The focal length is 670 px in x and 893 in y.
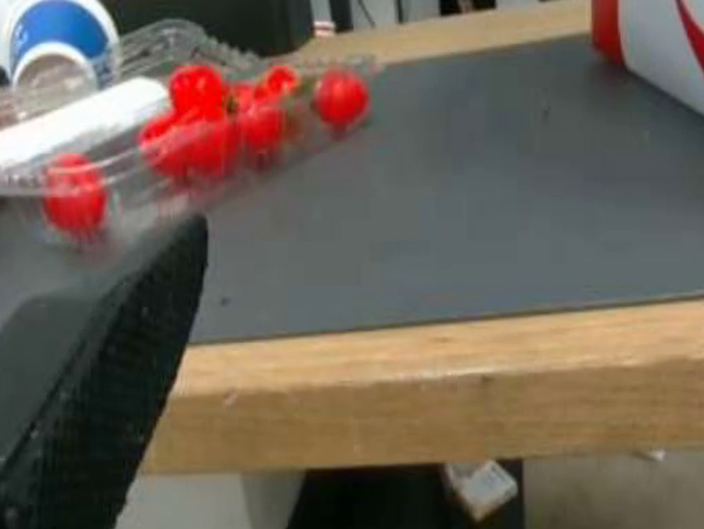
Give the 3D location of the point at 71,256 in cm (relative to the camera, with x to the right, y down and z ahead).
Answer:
(-13.0, -0.3, 32.8)

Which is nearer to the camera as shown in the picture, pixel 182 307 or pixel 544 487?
pixel 182 307

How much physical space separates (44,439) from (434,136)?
311mm

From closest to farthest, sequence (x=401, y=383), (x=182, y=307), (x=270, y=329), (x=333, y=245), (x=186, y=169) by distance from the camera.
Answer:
1. (x=182, y=307)
2. (x=401, y=383)
3. (x=270, y=329)
4. (x=333, y=245)
5. (x=186, y=169)

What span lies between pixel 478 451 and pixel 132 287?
4.64 inches

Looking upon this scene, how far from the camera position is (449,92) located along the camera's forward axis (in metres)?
0.456

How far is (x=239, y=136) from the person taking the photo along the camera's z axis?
0.348m

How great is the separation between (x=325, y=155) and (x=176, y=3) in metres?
0.451

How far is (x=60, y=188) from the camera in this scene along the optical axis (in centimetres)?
29.7

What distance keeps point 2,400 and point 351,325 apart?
0.141 meters

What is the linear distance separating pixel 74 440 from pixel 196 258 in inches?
1.56

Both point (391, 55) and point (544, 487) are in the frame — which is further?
point (544, 487)

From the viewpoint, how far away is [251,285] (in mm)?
262

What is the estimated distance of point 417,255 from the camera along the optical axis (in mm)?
251

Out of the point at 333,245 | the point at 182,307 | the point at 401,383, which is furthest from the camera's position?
the point at 333,245

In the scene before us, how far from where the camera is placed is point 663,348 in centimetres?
17.4

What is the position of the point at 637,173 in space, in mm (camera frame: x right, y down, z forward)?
(121, -29, 268)

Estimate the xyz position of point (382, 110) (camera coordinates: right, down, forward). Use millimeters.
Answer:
(22, -78, 446)

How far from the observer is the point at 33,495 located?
8.2 cm

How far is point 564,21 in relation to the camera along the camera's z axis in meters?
0.613

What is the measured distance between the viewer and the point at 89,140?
40.7 centimetres

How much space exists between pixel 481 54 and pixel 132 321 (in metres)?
0.488

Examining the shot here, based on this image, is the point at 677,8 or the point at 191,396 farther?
the point at 677,8
